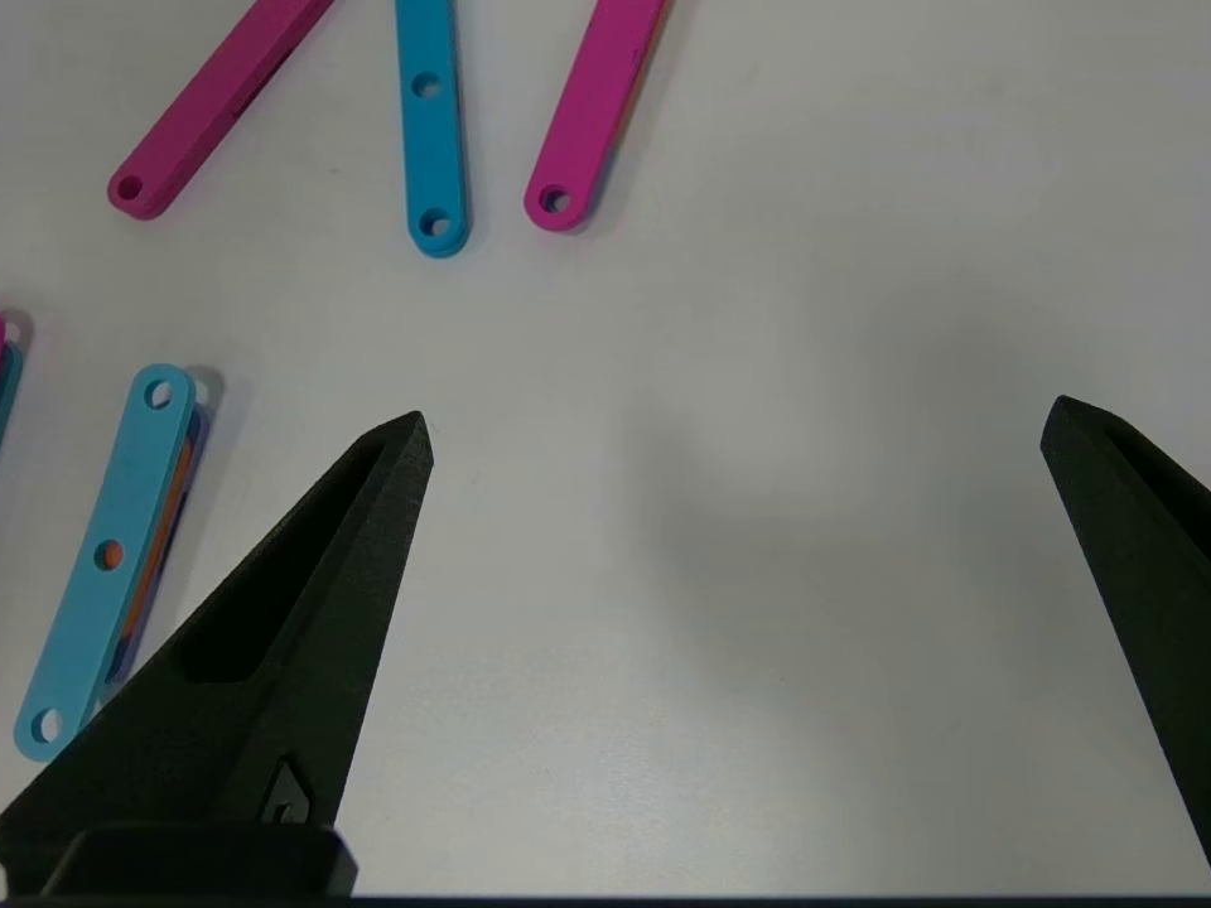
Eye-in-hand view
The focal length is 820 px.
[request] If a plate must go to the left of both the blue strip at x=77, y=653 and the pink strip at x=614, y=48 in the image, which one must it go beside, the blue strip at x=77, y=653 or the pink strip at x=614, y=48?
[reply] the blue strip
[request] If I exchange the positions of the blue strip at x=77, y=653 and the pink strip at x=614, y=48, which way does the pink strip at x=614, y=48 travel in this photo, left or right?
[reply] left
